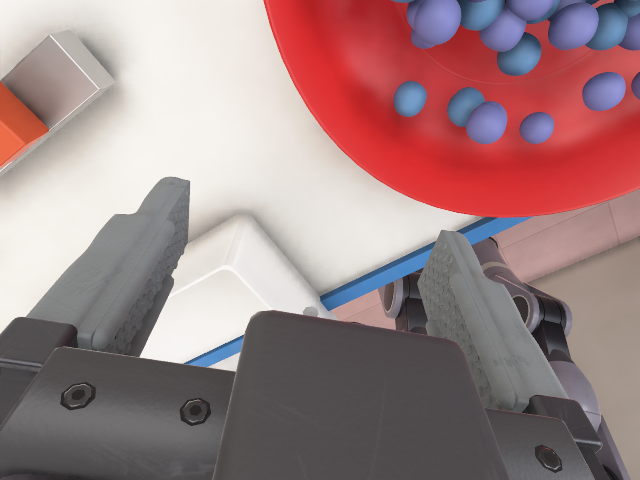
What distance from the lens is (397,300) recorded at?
84.8 cm

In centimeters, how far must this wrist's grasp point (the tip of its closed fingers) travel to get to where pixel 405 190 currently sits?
19.5

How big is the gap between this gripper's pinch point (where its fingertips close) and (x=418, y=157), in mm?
229

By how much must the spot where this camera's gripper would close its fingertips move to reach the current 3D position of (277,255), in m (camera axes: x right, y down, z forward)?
(-0.045, 0.019, 0.296)

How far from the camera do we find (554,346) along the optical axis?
33.51 inches

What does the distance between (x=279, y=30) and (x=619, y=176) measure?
298 mm

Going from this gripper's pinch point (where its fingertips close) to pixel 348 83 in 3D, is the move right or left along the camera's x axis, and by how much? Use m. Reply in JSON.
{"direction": "right", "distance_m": 0.026}

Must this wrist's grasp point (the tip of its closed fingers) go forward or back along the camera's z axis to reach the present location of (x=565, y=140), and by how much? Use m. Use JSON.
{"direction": "forward", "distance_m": 0.207}

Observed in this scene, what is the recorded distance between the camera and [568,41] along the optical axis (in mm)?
262

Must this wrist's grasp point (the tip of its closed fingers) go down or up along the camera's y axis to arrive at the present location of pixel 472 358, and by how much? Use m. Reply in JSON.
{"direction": "down", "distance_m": 0.036}

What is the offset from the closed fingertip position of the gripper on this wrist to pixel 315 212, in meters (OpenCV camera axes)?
(-0.002, -0.028, 0.286)

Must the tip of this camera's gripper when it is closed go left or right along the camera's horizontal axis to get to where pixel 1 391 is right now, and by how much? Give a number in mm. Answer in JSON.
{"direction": "left", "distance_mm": 53}

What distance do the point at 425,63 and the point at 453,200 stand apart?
0.12 metres

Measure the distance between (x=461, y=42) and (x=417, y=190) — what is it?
13.1cm

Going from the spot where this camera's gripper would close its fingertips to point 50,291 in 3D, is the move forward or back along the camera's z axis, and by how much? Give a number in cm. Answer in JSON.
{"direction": "back", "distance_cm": 6.8}

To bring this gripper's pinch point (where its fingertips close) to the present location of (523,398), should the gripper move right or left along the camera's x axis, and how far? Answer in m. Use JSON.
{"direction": "right", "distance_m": 0.050}

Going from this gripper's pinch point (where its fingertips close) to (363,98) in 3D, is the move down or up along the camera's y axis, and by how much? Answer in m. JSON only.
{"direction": "up", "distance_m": 0.118}

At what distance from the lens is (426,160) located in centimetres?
35.9

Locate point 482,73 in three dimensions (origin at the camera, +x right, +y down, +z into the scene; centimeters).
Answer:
(14.3, -14.7, 35.6)

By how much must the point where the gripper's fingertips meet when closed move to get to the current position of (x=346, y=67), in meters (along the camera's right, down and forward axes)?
(0.024, -0.139, 0.173)
